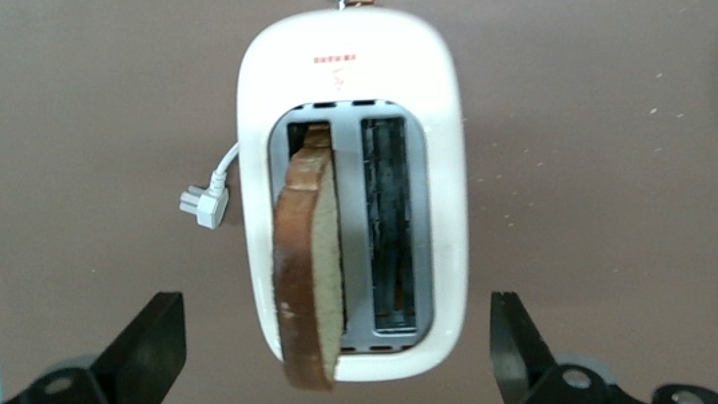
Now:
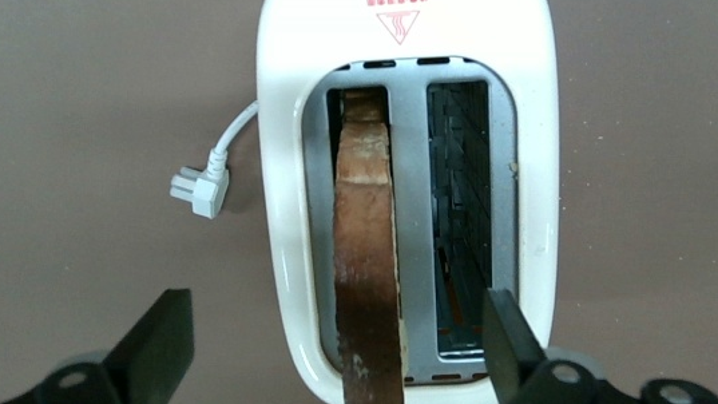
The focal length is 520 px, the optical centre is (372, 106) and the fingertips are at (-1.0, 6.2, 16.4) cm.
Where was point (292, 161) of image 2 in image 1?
[261, 177]
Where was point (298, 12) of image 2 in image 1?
[265, 68]
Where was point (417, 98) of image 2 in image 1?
[353, 130]
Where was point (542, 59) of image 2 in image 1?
[445, 101]
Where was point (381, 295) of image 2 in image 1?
[301, 262]
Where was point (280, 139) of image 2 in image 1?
[252, 161]
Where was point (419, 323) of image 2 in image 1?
[359, 304]
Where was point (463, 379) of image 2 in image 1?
[393, 349]
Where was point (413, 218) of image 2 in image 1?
[352, 221]
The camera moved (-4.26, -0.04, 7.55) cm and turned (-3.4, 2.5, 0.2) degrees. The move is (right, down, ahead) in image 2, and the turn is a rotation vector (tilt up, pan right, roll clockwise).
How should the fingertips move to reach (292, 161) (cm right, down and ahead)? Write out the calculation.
In image 1: (261, 177)
Lens distortion: small
Corrected for the turn = (261, 177) rotated by (3.4, -2.5, -0.2) degrees = (238, 147)
Disparity in x = 238 - 292 = -54 px
Pixels from centre = 238 - 372 = -134 px
Depth = (focal length * move right - pixels from centre * move ahead) / disparity = (520 * (-4.26) - (-134) * 7.55) / (-54) = (-2215.2 - (-1011.7)) / (-54) = -1203.5 / (-54) = 22.3 cm
Right of the camera = (x - centre x) * depth / focal length = (292 - 372) * 22.3 / 520 = -3.4 cm
Down from the camera = (y - centre y) * depth / focal length = (161 - 106) * 22.3 / 520 = 2.4 cm
Offset = (right, down, depth) - fingertips = (-3.4, 2.4, 22.3) - (-1.0, 6.2, 16.4) = (-2.4, -3.8, 5.9) cm
If I closed now, would that point be between the fingertips? no
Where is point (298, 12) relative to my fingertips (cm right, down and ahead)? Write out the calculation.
In image 1: (265, 68)
Lens distortion: small
Corrected for the turn = (265, 68) rotated by (3.4, -2.5, -0.2) degrees = (240, 37)
Disparity in x = 240 - 298 = -58 px
Pixels from centre = 240 - 372 = -132 px
Depth = (focal length * move right - pixels from centre * move ahead) / disparity = (520 * (-4.26) - (-132) * 7.55) / (-58) = (-2215.2 - (-996.6)) / (-58) = -1218.6 / (-58) = 21.0 cm
Right of the camera = (x - centre x) * depth / focal length = (298 - 372) * 21.0 / 520 = -3.0 cm
Down from the camera = (y - centre y) * depth / focal length = (12 - 106) * 21.0 / 520 = -3.8 cm
Offset = (right, down, depth) - fingertips = (-3.0, -3.8, 21.0) - (-1.0, 6.2, 16.4) = (-2.0, -10.0, 4.6) cm
If I closed now, would that point be between the fingertips? no
